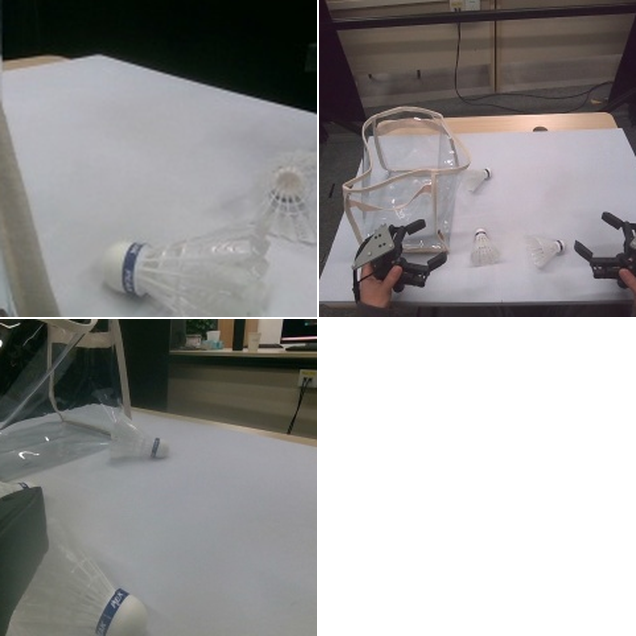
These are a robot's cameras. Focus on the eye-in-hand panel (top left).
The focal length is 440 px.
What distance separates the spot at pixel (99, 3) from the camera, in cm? 101.5
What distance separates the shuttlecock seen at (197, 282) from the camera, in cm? 18.8
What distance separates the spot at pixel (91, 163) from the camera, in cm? 35.5
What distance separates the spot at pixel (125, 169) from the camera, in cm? 35.6
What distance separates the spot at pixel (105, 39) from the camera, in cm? 102.4
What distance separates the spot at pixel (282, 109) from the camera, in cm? 58.8
